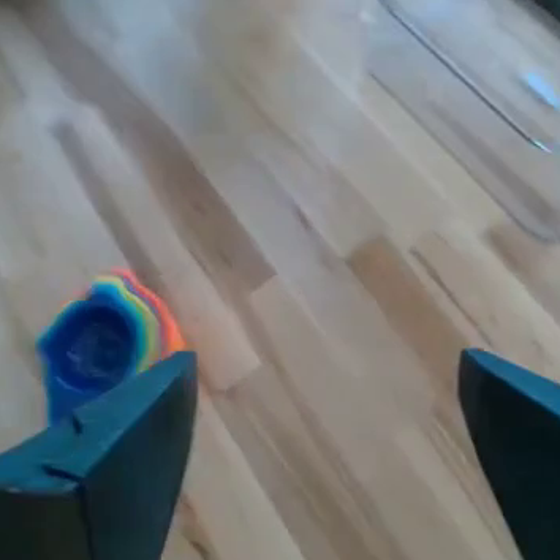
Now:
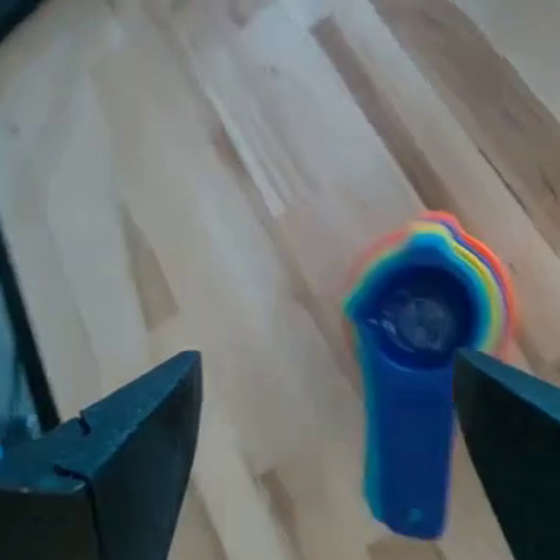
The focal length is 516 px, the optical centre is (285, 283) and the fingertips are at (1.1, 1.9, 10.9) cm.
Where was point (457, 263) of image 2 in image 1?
[123, 304]
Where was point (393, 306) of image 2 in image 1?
[81, 342]
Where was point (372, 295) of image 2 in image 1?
[60, 332]
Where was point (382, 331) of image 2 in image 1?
[68, 362]
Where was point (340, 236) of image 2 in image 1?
[61, 295]
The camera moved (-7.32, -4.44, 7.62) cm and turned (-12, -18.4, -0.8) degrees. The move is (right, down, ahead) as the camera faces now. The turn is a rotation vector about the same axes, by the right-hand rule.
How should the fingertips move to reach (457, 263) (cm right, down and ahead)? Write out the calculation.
Match in image 1: (123, 304)
Lens distortion: small
Corrected for the turn = (123, 304) rotated by (12, 18.4, 0.8) degrees = (294, 195)
Parallax in x = 294 − 457 = -163 px
Pixels from centre = 294 − 285 = 9 px
Depth = (focal length × move right − pixels from centre × move ahead) ÷ parallax = (516 × (-7.32) − 9 × 7.62) ÷ (-163) = (-3777.12 − 68.58) ÷ (-163) = -3845.7 ÷ (-163) = 23.6 cm
Right of the camera = (x − centre x) × depth ÷ focal length = (457 − 285) × 23.6 ÷ 516 = 7.9 cm
Down from the camera = (y − centre y) × depth ÷ focal length = (263 − 283) × 23.6 ÷ 516 = -0.9 cm
From the fingertips = (right, down, depth) − fingertips = (7.9, -0.9, 23.6) − (1.1, 1.9, 10.9) = (6.8, -2.8, 12.7) cm
If I closed now, would that point be between the fingertips? no
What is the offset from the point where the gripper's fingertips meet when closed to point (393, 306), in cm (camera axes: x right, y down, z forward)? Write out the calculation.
Match in image 1: (81, 342)
Lens distortion: small
Corrected for the turn = (81, 342) rotated by (12, 18.4, 0.8) degrees = (257, 231)
Parallax in x = 257 − 393 = -136 px
Pixels from centre = 257 − 285 = -28 px
Depth = (focal length × move right − pixels from centre × move ahead) ÷ parallax = (516 × (-7.32) − (-28) × 7.62) ÷ (-136) = (-3777.12 − (-213.36)) ÷ (-136) = -3563.76 ÷ (-136) = 26.2 cm
Right of the camera = (x − centre x) × depth ÷ focal length = (393 − 285) × 26.2 ÷ 516 = 5.5 cm
Down from the camera = (y − centre y) × depth ÷ focal length = (306 − 283) × 26.2 ÷ 516 = 1.2 cm
From the fingertips = (right, down, depth) − fingertips = (5.5, 1.2, 26.2) − (1.1, 1.9, 10.9) = (4.4, -0.7, 15.3) cm
If I closed now, would that point be between the fingertips? no
